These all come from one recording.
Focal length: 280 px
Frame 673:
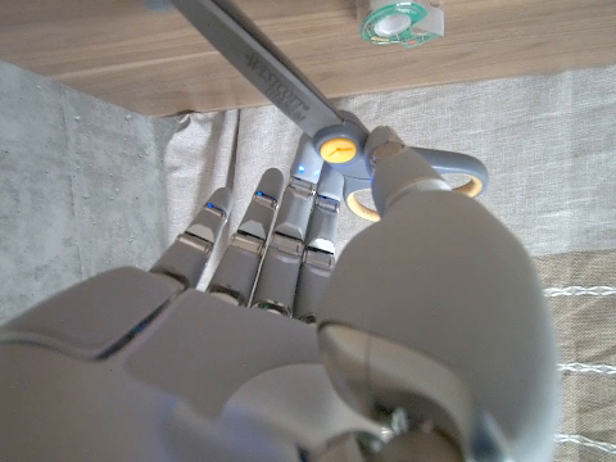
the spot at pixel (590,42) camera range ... 32.8 cm.
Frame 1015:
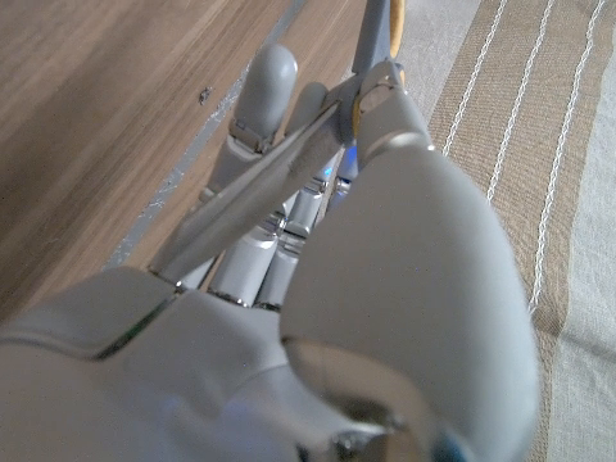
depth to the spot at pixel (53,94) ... 16.6 cm.
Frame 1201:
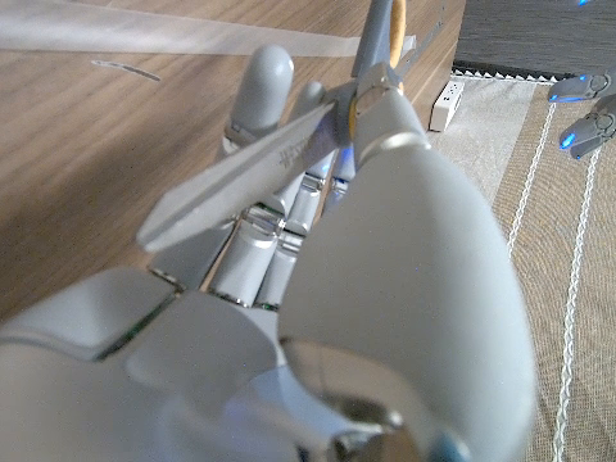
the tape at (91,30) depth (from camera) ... 15.4 cm.
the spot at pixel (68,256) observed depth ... 17.6 cm.
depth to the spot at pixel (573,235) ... 56.5 cm.
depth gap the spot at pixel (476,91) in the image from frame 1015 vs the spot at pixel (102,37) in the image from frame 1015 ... 48.7 cm.
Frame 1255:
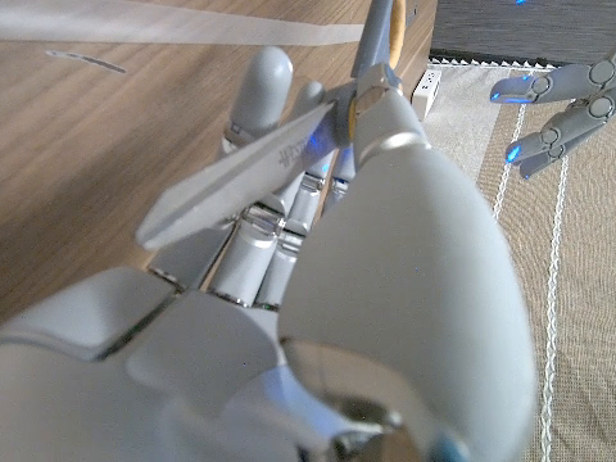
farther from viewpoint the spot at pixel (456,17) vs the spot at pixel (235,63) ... The spot at pixel (456,17).
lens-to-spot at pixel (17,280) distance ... 16.0 cm.
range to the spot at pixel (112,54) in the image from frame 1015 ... 18.8 cm.
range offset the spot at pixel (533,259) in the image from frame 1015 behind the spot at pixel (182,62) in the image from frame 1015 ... 27.5 cm.
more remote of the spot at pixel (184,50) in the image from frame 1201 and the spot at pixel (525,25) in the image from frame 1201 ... The spot at pixel (525,25) in the image from frame 1201.
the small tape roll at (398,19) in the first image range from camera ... 24.4 cm.
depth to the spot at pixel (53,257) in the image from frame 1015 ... 20.3 cm.
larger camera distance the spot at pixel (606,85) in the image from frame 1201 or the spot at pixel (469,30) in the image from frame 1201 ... The spot at pixel (469,30) in the image from frame 1201.
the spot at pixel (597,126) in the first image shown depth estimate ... 39.7 cm.
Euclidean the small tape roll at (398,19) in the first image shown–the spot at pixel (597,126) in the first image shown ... 36.5 cm.
